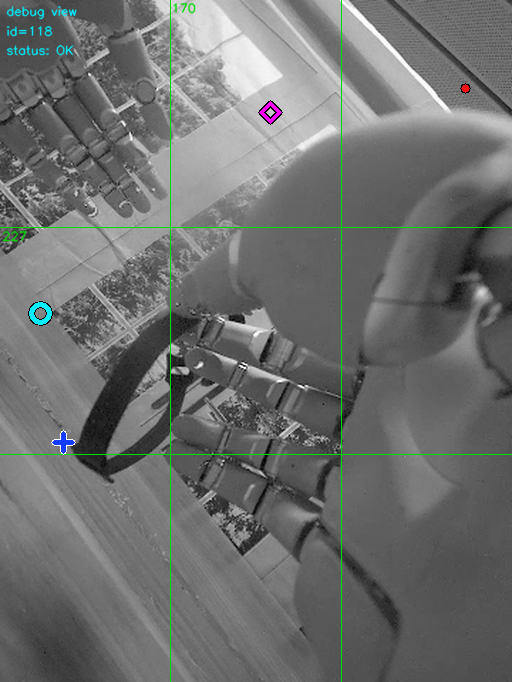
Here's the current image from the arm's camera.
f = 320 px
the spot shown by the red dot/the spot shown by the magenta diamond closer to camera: spot shown by the magenta diamond
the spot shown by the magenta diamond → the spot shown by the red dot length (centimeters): 102.5
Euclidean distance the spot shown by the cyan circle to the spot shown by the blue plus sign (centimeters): 35.0
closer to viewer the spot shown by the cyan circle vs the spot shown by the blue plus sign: spot shown by the blue plus sign
